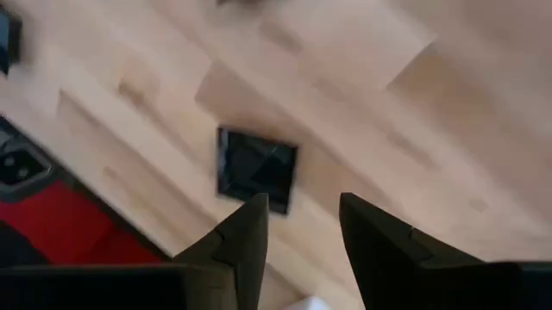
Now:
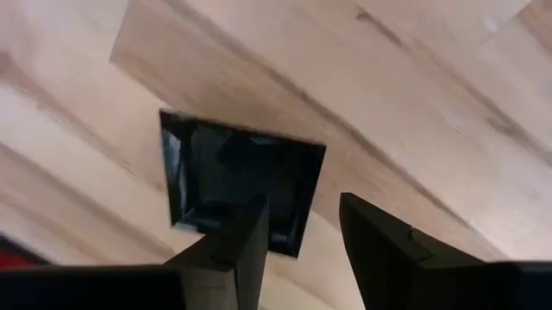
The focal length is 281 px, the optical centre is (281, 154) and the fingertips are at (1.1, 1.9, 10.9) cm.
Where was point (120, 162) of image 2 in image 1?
[190, 157]
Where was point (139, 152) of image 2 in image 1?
[202, 151]
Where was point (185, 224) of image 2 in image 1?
[223, 196]
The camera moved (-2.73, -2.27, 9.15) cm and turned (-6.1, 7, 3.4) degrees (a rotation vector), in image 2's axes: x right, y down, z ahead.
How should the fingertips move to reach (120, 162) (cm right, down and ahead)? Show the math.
Same point in image 1: (190, 157)
Lens distortion: small
With the camera's turn undone = (190, 157) rotated by (6.1, -7, -3.4) degrees = (149, 133)
Shift in x = 149 - 120 = 29 px
Pixels from centre = 149 - 281 = -132 px
Depth = (focal length * move right - pixels from centre * move ahead) / shift = (281 * (-2.73) - (-132) * 9.15) / 29 = (-767.13 - (-1207.8)) / 29 = 440.67 / 29 = 15.2 cm
Right of the camera = (x - centre x) * depth / focal length = (120 - 281) * 15.2 / 281 = -8.7 cm
Down from the camera = (y - centre y) * depth / focal length = (162 - 154) * 15.2 / 281 = 0.4 cm
Offset = (right, down, depth) - fingertips = (-8.7, 0.4, 15.2) - (1.1, 1.9, 10.9) = (-9.8, -1.5, 4.3) cm
Between the fingers? no
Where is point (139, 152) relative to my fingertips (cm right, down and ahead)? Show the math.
Same point in image 1: (202, 151)
Lens distortion: small
With the camera's turn undone = (202, 151) rotated by (6.1, -7, -3.4) degrees = (162, 126)
Shift in y = 126 - 152 = -26 px
Pixels from centre = 126 - 154 = -28 px
Depth = (focal length * move down - pixels from centre * move ahead) / shift = (281 * (-2.27) - (-28) * 9.15) / (-26) = (-637.87 - (-256.2)) / (-26) = -381.67 / (-26) = 14.7 cm
Right of the camera = (x - centre x) * depth / focal length = (139 - 281) * 14.7 / 281 = -7.4 cm
Down from the camera = (y - centre y) * depth / focal length = (152 - 154) * 14.7 / 281 = -0.1 cm
Offset = (right, down, depth) - fingertips = (-7.4, -0.1, 14.7) - (1.1, 1.9, 10.9) = (-8.5, -2.0, 3.8) cm
Between the fingers? no
